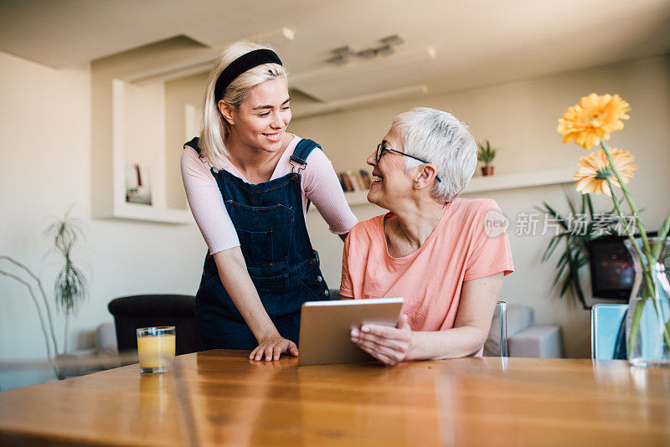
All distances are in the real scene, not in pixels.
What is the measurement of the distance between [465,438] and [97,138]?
5.09 m

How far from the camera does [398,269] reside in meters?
1.55

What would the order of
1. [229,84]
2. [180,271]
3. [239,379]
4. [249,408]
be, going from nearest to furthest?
[249,408] → [239,379] → [229,84] → [180,271]

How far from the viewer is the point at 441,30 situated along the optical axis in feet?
13.7

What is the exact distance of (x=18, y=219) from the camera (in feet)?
14.5

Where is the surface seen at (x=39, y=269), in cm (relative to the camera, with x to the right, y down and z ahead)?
(-247, 38, 454)

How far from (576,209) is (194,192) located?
4.22m

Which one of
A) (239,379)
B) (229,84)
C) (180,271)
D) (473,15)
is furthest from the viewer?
(180,271)

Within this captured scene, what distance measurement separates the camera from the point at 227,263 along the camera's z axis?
166 centimetres

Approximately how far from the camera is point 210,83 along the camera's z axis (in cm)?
177

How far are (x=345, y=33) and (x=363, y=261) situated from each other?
3039mm

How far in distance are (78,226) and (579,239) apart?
14.7ft

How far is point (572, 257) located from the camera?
4.97 m

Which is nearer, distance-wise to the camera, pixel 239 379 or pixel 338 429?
pixel 338 429

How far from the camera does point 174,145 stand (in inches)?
227

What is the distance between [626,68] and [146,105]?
183 inches

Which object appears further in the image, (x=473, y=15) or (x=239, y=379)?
(x=473, y=15)

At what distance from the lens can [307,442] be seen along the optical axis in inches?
23.6

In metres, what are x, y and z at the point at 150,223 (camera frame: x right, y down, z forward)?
(-1.88, 0.00, 5.50)

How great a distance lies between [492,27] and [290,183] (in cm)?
301

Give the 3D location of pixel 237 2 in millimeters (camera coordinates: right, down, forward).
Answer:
(-647, -1464, 3596)

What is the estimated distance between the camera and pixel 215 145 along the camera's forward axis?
69.0 inches

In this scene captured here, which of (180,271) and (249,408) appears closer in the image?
(249,408)
